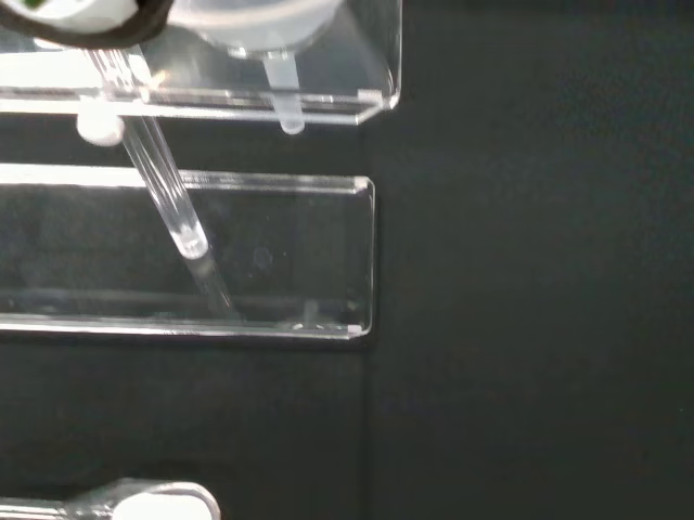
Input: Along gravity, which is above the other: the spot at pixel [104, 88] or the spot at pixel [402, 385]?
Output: the spot at pixel [104, 88]
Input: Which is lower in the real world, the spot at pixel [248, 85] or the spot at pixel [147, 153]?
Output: the spot at pixel [147, 153]
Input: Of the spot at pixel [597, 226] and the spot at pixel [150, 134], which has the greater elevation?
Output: the spot at pixel [150, 134]
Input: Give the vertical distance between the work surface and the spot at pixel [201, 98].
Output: 0.182m
